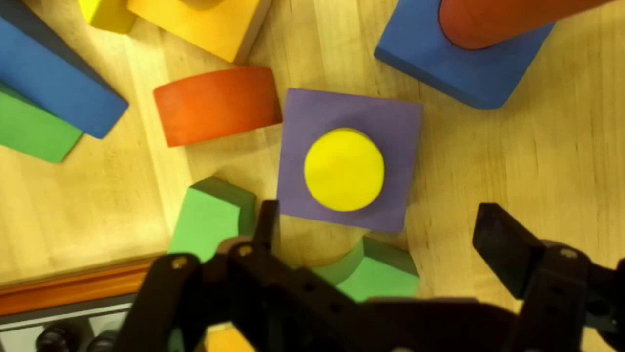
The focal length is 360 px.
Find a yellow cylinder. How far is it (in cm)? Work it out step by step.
Pixel: (344, 169)
Edge pixels: (344, 128), (344, 211)
Apparent size = 211 - 128 = 83 px
Real size: about 4.0 cm
Depth = focal length * real size / apparent size = 360 * 4.0 / 83 = 17.3 cm
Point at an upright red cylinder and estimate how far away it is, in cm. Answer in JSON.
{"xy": [481, 22], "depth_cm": 14.4}
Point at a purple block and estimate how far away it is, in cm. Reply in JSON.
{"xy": [397, 156], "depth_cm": 20.2}
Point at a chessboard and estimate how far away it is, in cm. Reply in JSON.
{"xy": [73, 291], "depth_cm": 27.2}
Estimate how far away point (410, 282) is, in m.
0.21
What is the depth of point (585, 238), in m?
0.24
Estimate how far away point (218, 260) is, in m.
0.12
